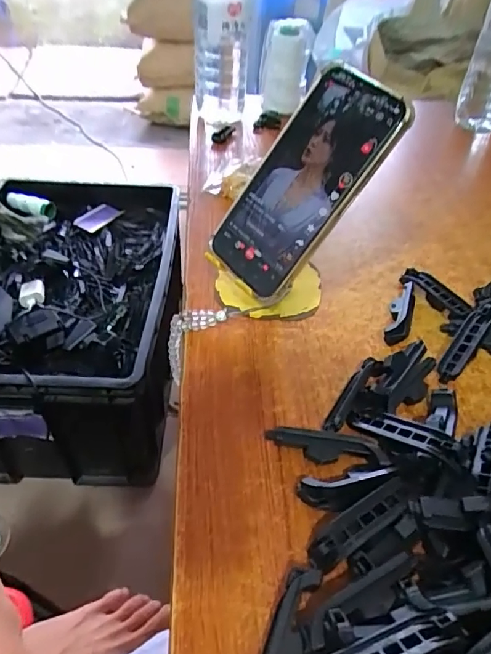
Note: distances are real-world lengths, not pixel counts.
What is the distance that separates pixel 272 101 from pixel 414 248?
368 mm

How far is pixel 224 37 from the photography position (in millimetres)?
616

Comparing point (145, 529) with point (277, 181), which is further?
point (145, 529)

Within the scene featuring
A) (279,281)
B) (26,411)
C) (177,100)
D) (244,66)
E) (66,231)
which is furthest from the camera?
(177,100)

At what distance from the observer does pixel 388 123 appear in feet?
1.07

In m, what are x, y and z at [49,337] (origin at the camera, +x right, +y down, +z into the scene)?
(-0.313, 0.016, 0.773)

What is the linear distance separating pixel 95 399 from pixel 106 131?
5.381ft

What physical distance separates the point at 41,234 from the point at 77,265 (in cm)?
15.5

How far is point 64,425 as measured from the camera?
0.79 meters

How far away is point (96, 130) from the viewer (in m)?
2.01

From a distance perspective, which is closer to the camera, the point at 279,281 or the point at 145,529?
the point at 279,281

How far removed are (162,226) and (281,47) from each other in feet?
1.53

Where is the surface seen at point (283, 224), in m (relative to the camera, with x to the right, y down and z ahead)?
(0.029, -0.077, 0.361)

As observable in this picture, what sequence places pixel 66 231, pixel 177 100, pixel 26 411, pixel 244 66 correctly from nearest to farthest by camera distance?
pixel 244 66
pixel 26 411
pixel 66 231
pixel 177 100

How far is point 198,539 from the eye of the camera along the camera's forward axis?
268 mm

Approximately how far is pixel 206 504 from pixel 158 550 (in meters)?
0.64

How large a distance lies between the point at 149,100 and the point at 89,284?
1.44 metres

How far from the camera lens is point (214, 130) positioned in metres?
0.65

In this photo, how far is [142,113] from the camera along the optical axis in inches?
83.57

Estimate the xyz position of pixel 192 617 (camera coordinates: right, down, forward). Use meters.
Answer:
(-0.026, 0.143, 0.240)

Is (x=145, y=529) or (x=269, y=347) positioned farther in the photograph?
(x=145, y=529)

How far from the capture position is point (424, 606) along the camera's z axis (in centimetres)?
23.2

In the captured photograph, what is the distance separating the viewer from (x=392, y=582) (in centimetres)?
24.2
